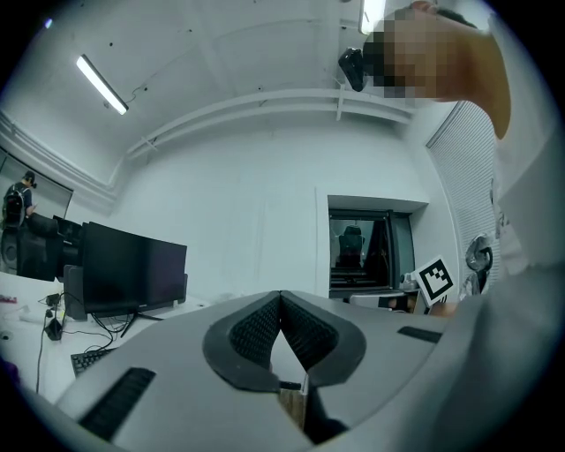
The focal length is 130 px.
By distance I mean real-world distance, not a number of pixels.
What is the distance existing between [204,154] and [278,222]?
1492 mm

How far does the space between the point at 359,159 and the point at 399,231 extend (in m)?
0.959

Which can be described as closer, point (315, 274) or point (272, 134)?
point (315, 274)

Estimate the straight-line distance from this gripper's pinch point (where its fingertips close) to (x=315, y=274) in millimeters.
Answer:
958

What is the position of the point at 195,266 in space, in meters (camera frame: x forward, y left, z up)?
(1.168, 0.853, -0.399)

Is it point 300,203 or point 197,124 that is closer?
point 300,203

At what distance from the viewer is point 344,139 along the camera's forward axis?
1.333m

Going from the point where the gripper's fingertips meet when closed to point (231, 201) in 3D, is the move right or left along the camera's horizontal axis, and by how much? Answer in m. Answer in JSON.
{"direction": "left", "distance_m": 0.506}

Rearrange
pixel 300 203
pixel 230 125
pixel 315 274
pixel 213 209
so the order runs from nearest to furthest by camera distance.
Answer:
pixel 315 274
pixel 300 203
pixel 213 209
pixel 230 125

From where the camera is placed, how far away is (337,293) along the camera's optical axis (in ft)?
3.677

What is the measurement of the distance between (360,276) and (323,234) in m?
0.741

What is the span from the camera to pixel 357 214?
1.318 metres

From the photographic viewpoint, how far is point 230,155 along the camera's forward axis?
147.7 centimetres

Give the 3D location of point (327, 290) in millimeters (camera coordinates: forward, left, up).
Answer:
(903, -349, -482)

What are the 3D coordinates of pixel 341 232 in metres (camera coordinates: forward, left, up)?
(1.381, -0.658, -0.069)

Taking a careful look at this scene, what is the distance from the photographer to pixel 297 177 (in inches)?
49.34

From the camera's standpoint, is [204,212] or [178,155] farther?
[178,155]

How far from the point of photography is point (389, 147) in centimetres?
123.8

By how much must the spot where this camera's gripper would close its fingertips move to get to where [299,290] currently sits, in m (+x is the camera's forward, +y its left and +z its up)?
(0.863, -0.137, -0.444)

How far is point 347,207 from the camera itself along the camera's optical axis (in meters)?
1.281

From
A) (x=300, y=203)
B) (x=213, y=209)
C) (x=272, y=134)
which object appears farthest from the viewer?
(x=272, y=134)

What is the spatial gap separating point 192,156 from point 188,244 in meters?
1.335

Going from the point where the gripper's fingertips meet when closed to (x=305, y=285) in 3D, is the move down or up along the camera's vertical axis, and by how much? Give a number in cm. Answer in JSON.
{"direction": "down", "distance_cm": 41.1}

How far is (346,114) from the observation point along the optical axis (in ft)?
4.831

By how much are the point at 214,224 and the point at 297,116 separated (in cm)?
180.1

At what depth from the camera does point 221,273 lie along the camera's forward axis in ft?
3.645

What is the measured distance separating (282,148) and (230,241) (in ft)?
3.780
